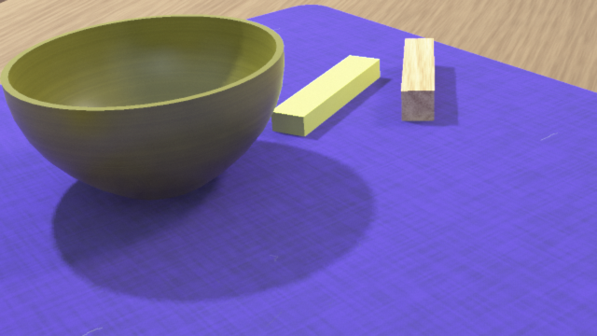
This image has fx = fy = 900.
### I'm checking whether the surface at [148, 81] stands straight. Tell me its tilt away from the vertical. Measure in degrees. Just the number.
29

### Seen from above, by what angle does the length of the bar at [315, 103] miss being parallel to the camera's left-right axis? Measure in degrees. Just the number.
60

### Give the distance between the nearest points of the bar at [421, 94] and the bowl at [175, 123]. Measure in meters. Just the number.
0.07

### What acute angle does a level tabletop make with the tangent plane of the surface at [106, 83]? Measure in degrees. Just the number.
62

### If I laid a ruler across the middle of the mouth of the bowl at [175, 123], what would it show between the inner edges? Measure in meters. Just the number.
0.11

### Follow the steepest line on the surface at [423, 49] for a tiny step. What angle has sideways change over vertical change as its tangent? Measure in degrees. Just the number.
90

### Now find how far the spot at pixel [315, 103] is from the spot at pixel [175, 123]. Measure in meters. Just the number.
0.12

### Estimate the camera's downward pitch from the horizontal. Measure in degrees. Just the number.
26

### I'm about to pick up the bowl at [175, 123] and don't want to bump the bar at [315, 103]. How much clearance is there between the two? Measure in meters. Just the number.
0.02

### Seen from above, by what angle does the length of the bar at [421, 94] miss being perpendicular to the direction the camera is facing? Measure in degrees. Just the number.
83

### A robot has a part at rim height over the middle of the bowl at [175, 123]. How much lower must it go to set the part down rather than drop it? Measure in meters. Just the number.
0.05

